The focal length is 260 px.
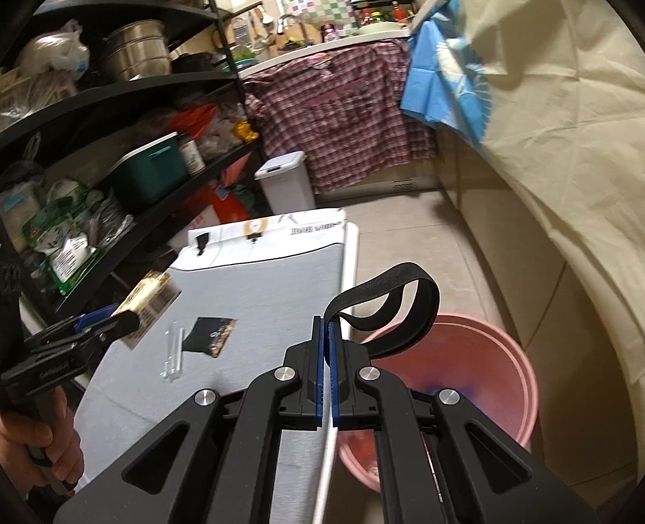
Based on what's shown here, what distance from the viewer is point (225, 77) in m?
0.837

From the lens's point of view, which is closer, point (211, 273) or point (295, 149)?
point (211, 273)

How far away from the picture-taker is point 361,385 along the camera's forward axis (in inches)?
2.84

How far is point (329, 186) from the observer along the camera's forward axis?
1216 millimetres

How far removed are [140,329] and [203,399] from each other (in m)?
0.157

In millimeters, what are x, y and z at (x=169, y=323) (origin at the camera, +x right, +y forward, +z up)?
(-283, 402, -113)

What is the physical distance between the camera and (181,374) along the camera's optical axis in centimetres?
30.5

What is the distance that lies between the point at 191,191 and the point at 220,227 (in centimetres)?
21.7

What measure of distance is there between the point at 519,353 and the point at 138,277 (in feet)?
2.942

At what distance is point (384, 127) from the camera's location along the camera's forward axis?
39.75 inches

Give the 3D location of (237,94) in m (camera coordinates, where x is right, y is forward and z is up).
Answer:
(-0.413, 0.989, 0.805)

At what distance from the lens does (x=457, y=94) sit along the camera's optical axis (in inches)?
15.27

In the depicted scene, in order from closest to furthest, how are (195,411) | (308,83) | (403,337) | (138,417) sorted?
1. (195,411)
2. (403,337)
3. (138,417)
4. (308,83)

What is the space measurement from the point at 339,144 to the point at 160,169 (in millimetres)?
790

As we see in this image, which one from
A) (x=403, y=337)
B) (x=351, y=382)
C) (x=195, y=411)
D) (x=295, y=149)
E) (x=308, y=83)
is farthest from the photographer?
(x=295, y=149)

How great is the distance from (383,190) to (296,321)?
1.076 metres

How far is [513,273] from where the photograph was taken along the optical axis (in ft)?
1.425

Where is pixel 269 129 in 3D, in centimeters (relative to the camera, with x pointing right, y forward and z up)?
(-25.8, 109.5, 63.9)

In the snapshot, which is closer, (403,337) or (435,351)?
(403,337)

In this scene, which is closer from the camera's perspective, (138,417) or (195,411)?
(195,411)

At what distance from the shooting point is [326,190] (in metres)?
1.226

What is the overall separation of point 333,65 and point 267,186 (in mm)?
629

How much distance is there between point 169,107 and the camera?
0.699 metres
